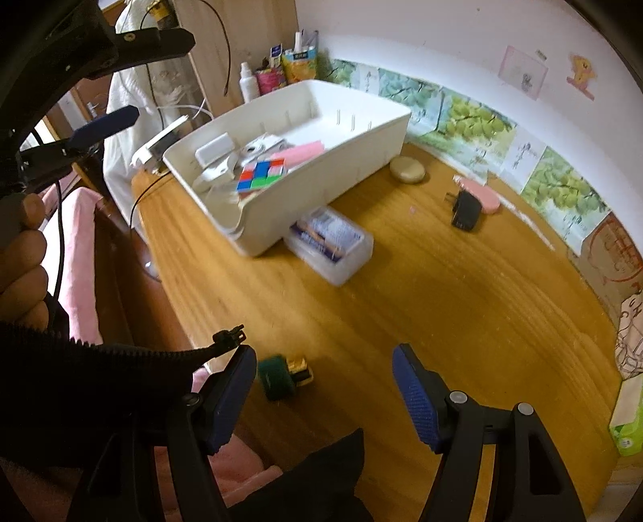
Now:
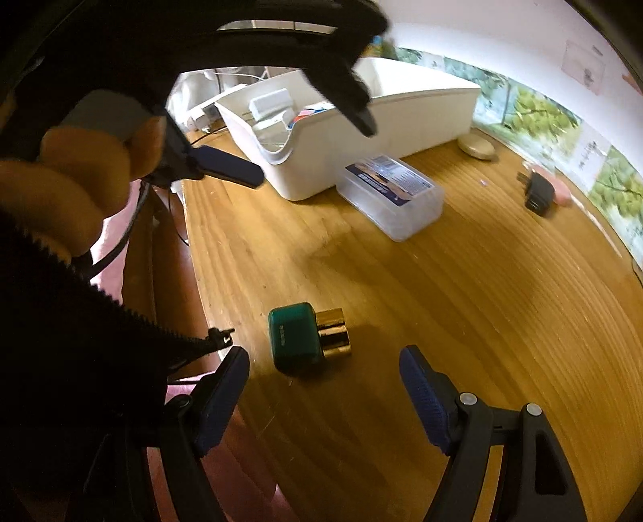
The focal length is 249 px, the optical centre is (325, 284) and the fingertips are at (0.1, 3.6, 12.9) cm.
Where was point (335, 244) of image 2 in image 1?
[290, 294]
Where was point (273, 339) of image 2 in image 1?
[261, 380]
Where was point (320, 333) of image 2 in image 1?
[290, 373]
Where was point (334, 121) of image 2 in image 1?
[276, 192]
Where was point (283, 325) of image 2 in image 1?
[266, 372]
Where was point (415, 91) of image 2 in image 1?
[347, 141]
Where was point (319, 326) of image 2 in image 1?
[289, 368]
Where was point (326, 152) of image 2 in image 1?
[272, 217]
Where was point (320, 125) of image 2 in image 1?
[265, 200]
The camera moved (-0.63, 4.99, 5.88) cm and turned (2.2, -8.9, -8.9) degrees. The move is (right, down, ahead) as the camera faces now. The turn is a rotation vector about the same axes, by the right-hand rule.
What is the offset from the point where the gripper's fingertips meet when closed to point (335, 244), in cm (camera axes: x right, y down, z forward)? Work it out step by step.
Match in image 1: (290, 294)
Lens distortion: small
Without the rotation = (290, 294) rotated by (-2.2, 8.9, 8.9) degrees = (327, 301)
Disparity in y = 301 − 244 = 57 px
Pixels from centre = 301 − 284 = 17 px
Depth = (focal length × move down − pixels from centre × move ahead) ÷ disparity = (249 × 4.99 − 17 × 5.88) ÷ 57 = (1242.51 − 99.96) ÷ 57 = 1142.55 ÷ 57 = 20.0 cm
Right of the camera = (x − centre x) × depth ÷ focal length = (335 − 325) × 20.0 ÷ 249 = 0.8 cm
Down from the camera = (y − centre y) × depth ÷ focal length = (244 − 284) × 20.0 ÷ 249 = -3.2 cm
Offset = (right, down, depth) − fingertips = (0.8, -3.2, 20.0) − (0.1, 3.6, 12.9) = (0.7, -6.8, 7.1) cm
Between the fingers? no
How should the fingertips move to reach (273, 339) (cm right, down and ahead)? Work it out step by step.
Match in image 1: (261, 380)
Lens distortion: too large to triangulate
Depth ≈ 13.3 cm
Right of the camera ≈ -2.9 cm
Down from the camera ≈ 3.1 cm
Offset = (right, down, depth) − fingertips = (-2.9, 3.1, 13.3) − (0.1, 3.6, 12.9) = (-3.0, -0.5, 0.4) cm
Between the fingers? maybe
